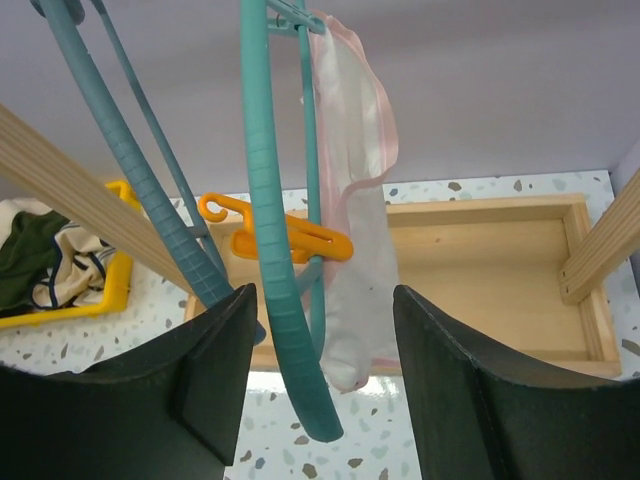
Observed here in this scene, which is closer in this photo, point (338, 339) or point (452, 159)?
point (338, 339)

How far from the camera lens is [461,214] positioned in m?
0.58

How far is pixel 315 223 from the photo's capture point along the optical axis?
19.9 cm

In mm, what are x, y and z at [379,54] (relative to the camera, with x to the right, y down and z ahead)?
(57, -213, 435)

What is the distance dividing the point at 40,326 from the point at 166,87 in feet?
1.69

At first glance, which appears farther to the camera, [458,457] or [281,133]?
[281,133]

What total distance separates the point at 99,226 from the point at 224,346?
361 mm

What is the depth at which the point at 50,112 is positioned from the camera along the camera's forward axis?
572 mm

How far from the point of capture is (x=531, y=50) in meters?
0.41

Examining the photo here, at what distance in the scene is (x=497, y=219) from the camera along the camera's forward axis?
0.58m

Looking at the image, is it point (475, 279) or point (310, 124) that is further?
point (475, 279)

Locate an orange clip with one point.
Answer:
(291,241)

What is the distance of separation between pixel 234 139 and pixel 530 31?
0.40 meters

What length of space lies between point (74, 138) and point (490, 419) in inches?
29.21

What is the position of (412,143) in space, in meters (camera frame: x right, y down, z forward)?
(0.122, -0.149, 0.569)

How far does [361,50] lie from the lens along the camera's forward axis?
287mm

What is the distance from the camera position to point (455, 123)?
52.5 cm

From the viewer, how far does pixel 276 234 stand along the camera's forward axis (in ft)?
0.40
